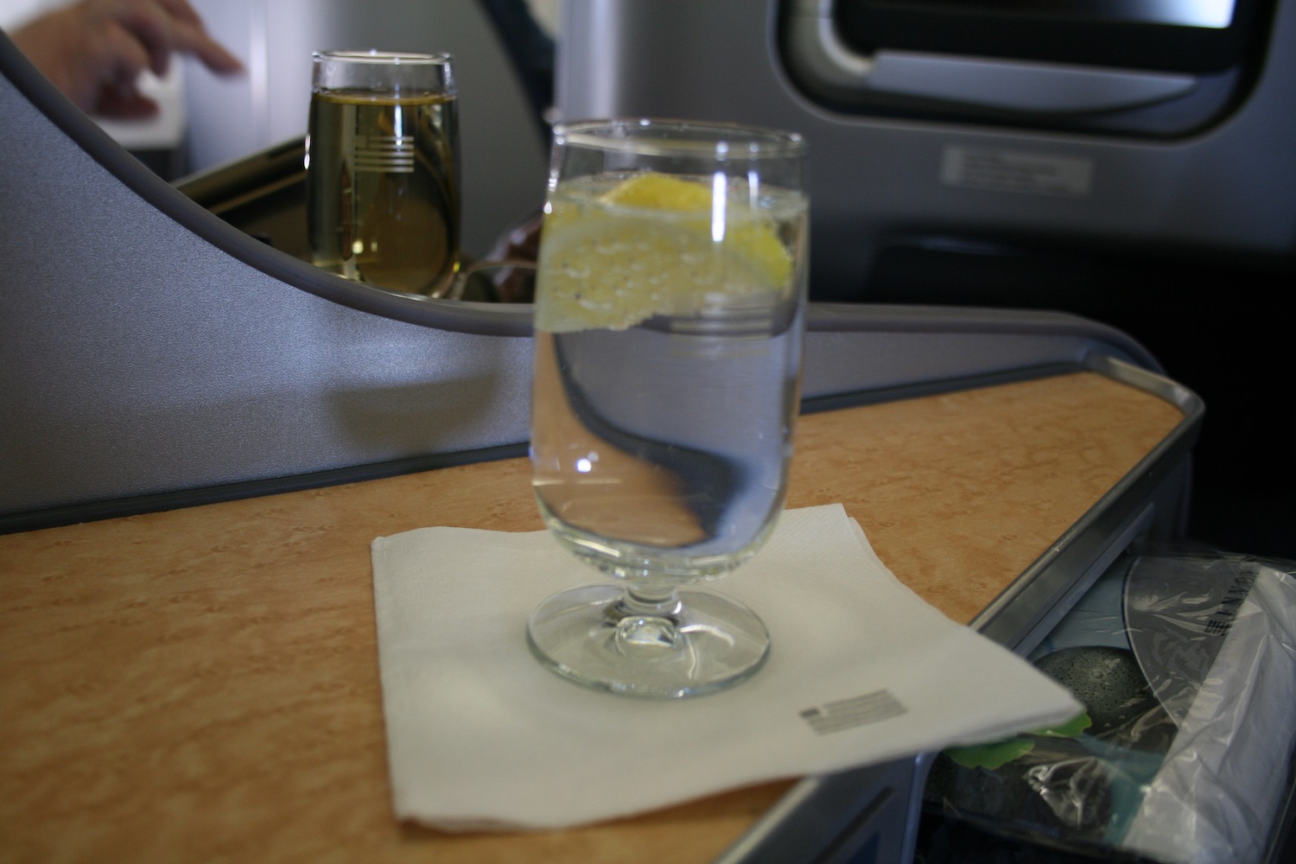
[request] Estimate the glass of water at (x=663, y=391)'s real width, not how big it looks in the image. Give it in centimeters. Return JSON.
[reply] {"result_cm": 6.0}
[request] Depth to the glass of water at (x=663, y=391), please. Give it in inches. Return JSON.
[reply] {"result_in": 15.8}
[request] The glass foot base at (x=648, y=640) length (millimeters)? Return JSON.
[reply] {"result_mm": 59}
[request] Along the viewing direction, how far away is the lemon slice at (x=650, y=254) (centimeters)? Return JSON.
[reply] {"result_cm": 39.4}
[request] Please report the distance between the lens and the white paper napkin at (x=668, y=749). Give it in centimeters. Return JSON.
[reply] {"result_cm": 38.9}
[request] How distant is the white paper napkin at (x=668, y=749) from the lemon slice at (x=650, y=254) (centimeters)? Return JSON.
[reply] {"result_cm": 10.9}
